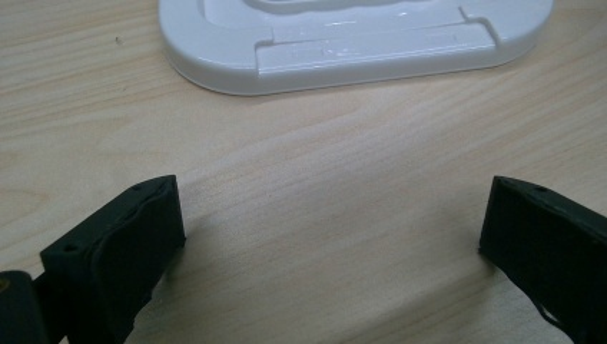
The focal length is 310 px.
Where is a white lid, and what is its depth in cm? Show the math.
Location: (344, 43)
Endpoints: (166, 48), (531, 48)
Apparent size = 531 - 166 = 365 px
Actual size ~ 14.6 cm
Depth = focal length * actual size / apparent size = 310 * 14.6 / 365 = 12.4 cm
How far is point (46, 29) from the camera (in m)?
0.141
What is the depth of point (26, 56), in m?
0.134
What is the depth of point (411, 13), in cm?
12.9
